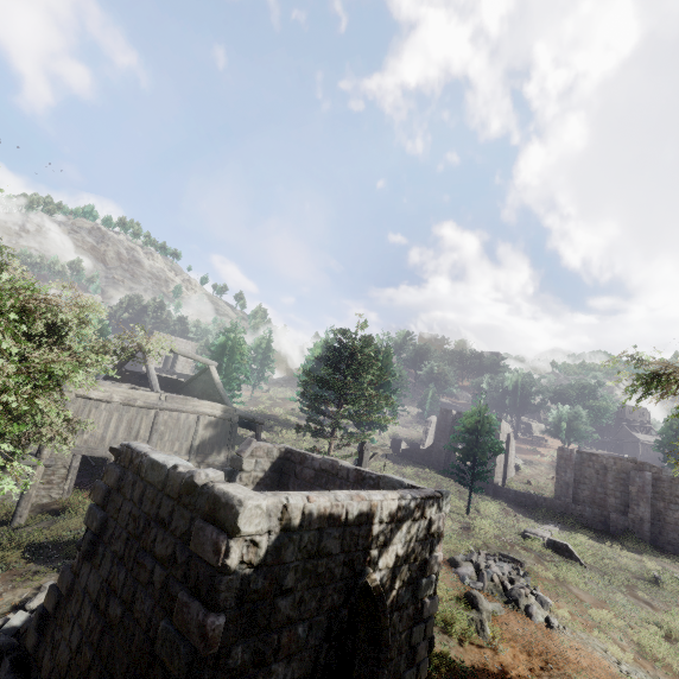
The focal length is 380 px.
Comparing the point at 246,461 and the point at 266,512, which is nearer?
the point at 266,512

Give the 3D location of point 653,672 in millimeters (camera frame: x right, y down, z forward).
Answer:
(11017, 11712, 13098)

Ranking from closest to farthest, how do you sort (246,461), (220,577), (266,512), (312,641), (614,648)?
(220,577), (266,512), (312,641), (246,461), (614,648)

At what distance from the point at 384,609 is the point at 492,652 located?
7420 millimetres

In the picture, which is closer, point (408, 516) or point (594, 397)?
point (408, 516)

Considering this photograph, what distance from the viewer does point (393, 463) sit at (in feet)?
117

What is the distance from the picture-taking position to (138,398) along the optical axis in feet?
64.5

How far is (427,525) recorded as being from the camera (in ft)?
26.9

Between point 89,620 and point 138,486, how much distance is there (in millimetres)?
2194

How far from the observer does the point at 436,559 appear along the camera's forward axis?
837cm

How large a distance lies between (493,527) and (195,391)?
21.9 meters

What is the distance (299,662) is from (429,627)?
3.94m

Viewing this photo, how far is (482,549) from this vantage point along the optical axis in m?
20.1

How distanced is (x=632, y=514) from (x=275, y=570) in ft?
111

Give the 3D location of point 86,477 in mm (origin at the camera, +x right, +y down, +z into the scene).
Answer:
(-13409, 7396, 20478)

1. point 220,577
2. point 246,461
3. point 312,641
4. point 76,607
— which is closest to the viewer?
point 220,577

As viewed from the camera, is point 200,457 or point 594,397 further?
point 594,397

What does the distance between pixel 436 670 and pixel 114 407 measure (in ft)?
56.0

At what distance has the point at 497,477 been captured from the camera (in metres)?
36.6

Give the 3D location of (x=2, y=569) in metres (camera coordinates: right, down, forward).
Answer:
(-8.93, 6.14, 10.33)

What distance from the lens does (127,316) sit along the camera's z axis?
80.4 m

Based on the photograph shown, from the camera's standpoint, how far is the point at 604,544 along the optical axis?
1042 inches

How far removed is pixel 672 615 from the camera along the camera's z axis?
16406 mm
